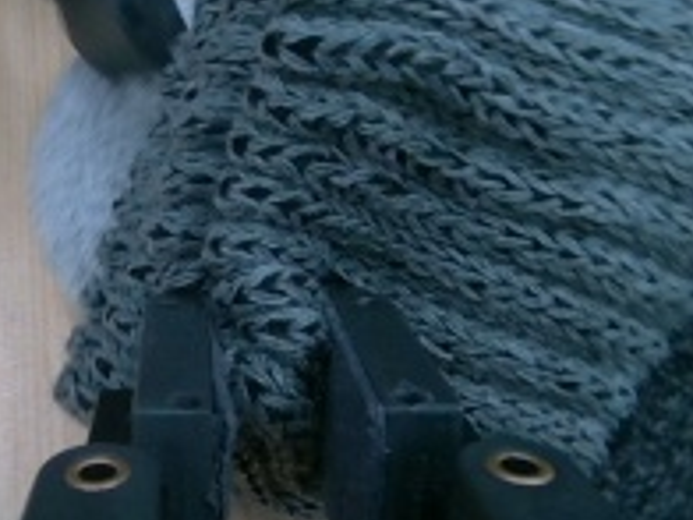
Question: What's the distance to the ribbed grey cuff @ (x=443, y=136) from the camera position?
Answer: about 4.0 inches

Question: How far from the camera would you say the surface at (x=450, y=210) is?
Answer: about 4.0 inches

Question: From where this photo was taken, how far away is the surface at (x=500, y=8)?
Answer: about 4.1 inches

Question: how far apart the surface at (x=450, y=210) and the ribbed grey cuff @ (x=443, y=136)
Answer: about 0.4 inches

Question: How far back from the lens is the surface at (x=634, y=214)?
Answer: about 4.1 inches

